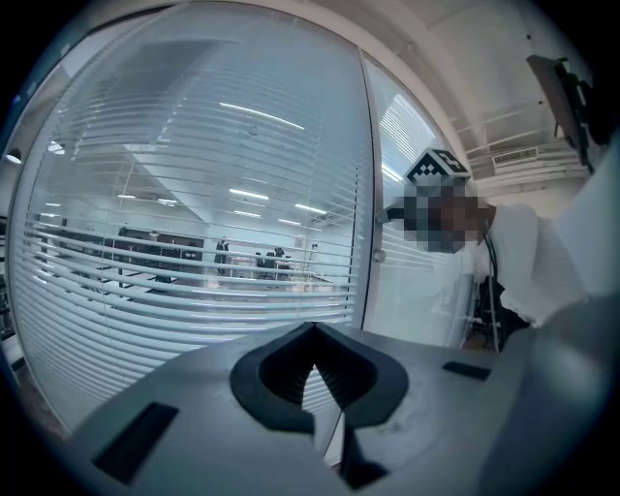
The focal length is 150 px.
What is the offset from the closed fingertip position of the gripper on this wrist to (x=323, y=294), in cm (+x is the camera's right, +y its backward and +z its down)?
(1.6, -18.3, 3.9)

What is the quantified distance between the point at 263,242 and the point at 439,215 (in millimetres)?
296

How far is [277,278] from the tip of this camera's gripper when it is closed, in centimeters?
16.1

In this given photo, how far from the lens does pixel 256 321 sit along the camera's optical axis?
9.22 inches

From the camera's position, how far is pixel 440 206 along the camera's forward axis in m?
0.178

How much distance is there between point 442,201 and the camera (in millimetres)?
171

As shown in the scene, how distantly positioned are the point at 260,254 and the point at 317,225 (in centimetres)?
12.5

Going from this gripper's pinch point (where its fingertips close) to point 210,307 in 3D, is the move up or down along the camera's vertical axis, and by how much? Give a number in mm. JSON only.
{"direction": "down", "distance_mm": 43}

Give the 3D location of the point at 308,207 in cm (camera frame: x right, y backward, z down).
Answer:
(-0.6, -28.5, -8.3)

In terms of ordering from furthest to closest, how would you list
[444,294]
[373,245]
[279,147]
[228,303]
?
[444,294] > [373,245] > [279,147] > [228,303]

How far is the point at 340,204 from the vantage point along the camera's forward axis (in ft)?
1.040

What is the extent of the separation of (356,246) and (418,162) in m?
0.211

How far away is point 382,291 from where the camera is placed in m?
0.362

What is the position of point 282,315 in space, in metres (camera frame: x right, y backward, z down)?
(-0.054, -0.255, 0.123)

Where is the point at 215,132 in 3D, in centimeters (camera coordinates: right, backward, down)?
(-18.0, -20.1, -22.0)

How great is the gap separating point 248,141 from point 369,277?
15.59 inches

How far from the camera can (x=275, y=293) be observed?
25.3 centimetres

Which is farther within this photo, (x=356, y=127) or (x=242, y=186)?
(x=356, y=127)

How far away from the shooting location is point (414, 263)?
0.444 m

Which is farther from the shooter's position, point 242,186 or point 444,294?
point 444,294

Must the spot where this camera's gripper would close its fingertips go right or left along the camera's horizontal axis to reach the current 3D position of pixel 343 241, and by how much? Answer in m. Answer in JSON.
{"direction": "right", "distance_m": 0.063}

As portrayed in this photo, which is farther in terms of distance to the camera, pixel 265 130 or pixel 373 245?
pixel 373 245

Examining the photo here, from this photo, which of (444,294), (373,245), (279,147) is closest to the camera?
(279,147)

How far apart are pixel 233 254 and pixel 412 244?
0.515 meters

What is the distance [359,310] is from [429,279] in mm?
420

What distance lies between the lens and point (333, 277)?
1.000 feet

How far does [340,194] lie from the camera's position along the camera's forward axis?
318 millimetres
